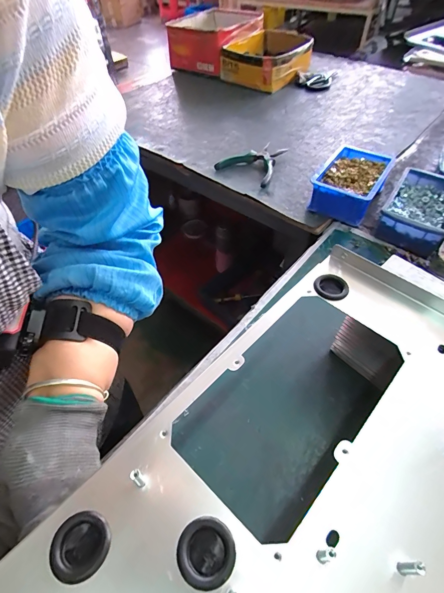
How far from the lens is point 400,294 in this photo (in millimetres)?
290

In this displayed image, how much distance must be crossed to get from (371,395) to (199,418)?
183mm

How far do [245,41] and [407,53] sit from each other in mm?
533

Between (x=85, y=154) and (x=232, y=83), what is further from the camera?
(x=232, y=83)

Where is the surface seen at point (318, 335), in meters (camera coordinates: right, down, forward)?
(0.114, 0.046, 0.382)

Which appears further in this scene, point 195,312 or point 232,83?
point 195,312

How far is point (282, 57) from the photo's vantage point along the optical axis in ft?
2.65

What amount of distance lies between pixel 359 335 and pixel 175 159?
0.50 m

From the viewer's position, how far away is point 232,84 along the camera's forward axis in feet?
2.92

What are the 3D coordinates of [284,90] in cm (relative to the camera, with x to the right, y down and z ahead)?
(16.2, -53.2, 84.1)

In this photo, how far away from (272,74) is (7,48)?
2.658 feet

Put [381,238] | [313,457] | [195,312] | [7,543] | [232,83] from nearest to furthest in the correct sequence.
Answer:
[7,543] → [313,457] → [381,238] → [232,83] → [195,312]

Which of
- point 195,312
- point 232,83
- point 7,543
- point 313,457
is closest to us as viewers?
point 7,543

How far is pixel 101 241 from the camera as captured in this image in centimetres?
27.3

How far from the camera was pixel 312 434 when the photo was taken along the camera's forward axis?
1.064 ft

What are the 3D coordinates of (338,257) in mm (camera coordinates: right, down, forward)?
(112, -38, 315)

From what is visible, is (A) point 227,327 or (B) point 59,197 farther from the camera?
(A) point 227,327

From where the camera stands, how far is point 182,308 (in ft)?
3.69

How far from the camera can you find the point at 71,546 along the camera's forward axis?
0.17 meters

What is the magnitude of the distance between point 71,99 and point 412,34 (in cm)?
136.8

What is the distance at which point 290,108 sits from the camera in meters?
0.78

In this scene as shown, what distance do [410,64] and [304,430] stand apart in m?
1.32

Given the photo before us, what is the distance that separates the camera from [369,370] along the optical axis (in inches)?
13.76
